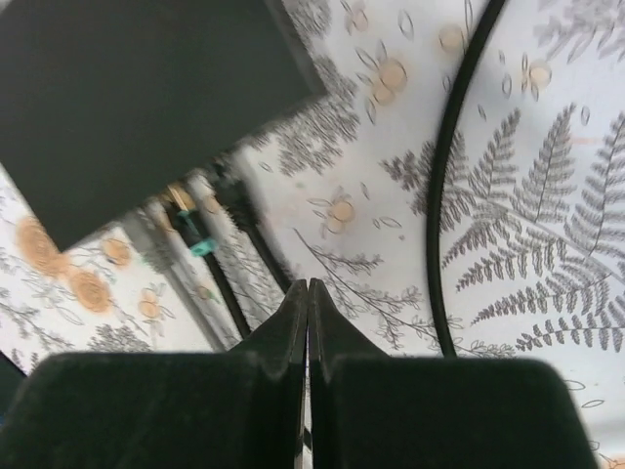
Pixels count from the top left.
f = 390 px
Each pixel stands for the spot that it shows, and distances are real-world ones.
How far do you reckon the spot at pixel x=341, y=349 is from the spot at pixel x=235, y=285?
My estimate is 132 millimeters.
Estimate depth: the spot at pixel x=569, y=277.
Somewhere near 156 millimeters.
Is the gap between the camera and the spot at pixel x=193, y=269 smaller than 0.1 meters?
No.
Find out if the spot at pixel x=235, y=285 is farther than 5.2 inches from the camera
Yes.
